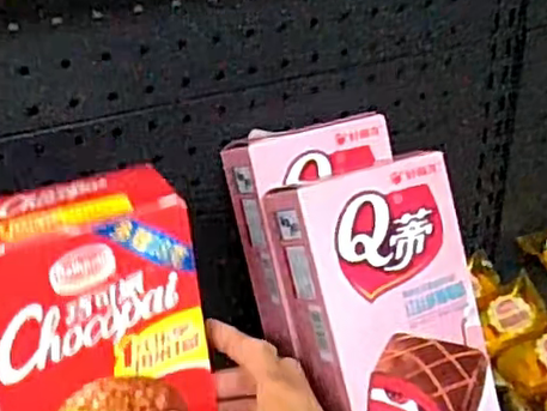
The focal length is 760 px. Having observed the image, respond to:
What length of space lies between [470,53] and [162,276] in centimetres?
34.4

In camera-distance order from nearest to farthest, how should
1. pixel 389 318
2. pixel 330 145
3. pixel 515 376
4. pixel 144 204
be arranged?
pixel 144 204, pixel 389 318, pixel 330 145, pixel 515 376

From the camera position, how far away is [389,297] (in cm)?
46.7

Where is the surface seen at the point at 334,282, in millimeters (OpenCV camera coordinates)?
(37, 47, 456)

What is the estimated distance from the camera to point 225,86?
0.534 meters

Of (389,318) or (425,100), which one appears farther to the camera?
(425,100)

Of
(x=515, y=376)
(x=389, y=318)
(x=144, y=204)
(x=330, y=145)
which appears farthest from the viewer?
(x=515, y=376)

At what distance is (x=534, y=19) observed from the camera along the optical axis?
0.642 m

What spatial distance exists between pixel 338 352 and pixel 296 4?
0.793 feet

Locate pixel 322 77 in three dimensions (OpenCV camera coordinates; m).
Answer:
(0.037, -0.094, 0.563)

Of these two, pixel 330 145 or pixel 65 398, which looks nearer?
pixel 65 398

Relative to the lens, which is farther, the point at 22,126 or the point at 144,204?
the point at 22,126

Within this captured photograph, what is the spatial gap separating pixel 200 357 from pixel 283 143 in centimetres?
15.5

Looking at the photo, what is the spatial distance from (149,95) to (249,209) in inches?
3.96

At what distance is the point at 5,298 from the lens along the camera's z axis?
382mm

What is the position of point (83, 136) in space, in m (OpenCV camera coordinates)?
(-0.121, -0.044, 0.498)

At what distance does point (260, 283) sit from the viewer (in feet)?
1.793

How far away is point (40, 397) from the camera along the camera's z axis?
1.339ft

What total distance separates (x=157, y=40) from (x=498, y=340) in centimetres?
36.4

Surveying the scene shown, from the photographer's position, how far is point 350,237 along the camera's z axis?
0.460m

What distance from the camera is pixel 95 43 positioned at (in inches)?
18.96

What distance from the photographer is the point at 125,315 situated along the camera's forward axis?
41.2 centimetres
